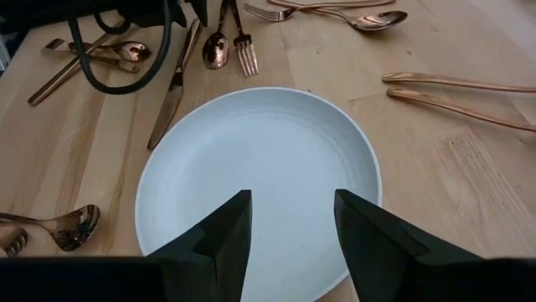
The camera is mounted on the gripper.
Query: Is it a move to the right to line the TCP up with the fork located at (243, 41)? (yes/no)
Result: No
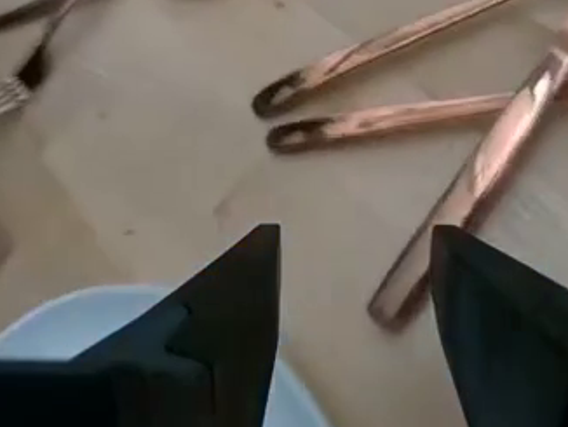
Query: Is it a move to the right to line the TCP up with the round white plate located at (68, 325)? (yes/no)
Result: No
